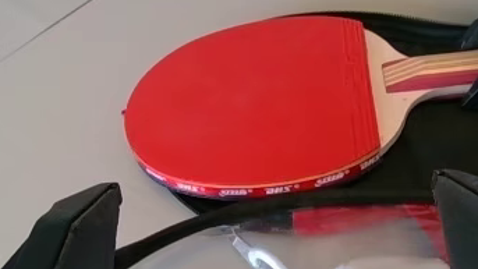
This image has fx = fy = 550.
Q: What is the distance between the camera and the ping-pong paddle?
A: Somewhere near 12.4 in.
Q: So how long's the ping-pong paddle?
A: About 7.9 in, I think.
